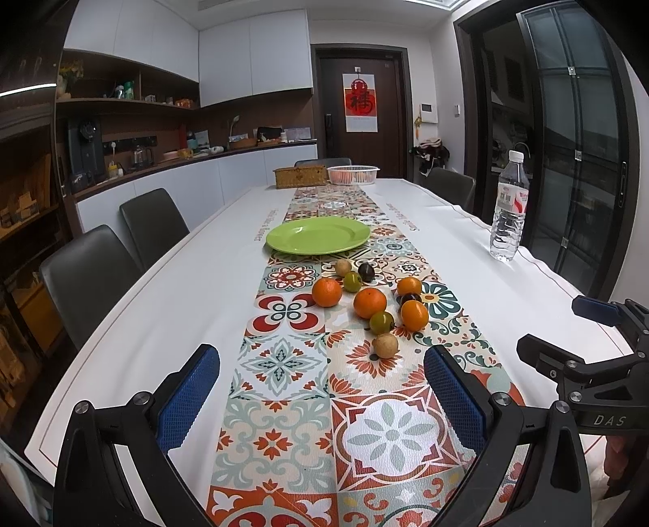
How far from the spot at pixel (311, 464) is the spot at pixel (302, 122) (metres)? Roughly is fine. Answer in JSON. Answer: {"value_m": 2.48}
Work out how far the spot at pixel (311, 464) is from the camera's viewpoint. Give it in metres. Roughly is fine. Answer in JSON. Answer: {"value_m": 0.15}
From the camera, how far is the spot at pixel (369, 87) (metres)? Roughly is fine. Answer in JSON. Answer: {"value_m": 2.01}
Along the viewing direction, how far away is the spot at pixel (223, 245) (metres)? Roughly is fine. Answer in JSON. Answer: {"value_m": 0.57}
